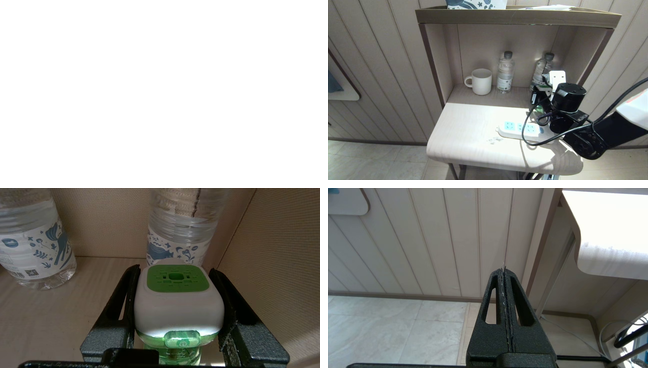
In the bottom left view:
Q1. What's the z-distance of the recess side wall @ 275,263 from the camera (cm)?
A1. 11.9 cm or so.

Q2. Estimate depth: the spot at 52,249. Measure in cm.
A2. 16.2 cm.

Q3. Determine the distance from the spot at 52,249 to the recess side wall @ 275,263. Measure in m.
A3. My estimate is 0.200 m.

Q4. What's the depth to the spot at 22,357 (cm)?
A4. The depth is 14.7 cm.

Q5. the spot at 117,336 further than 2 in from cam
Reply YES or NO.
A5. YES.

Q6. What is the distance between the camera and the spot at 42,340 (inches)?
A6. Approximately 6.2 in.

